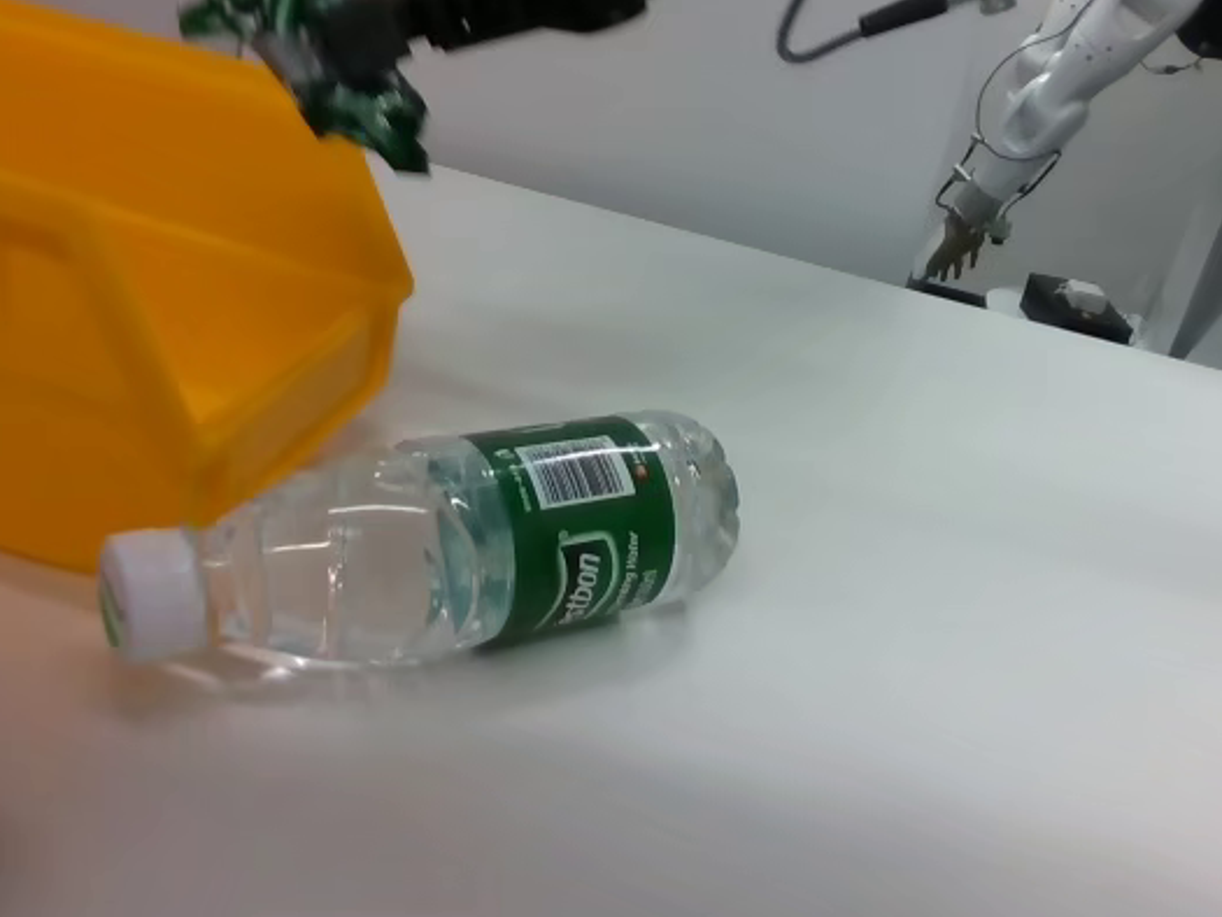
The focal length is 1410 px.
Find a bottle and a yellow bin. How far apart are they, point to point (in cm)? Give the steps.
Bottle: pixel (417, 550), depth ≈ 37.7 cm
Yellow bin: pixel (185, 280), depth ≈ 49.1 cm
Difference in the image plane ≈ 12.9 cm
Depth difference = 49.1 − 37.7 = 11.4 cm
Total distance = √(difference in the image plane² + depth difference²) = √(12.9² + 11.4²) = 17.2 cm
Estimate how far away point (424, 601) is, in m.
0.377
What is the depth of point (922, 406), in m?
0.639
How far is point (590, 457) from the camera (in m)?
0.405
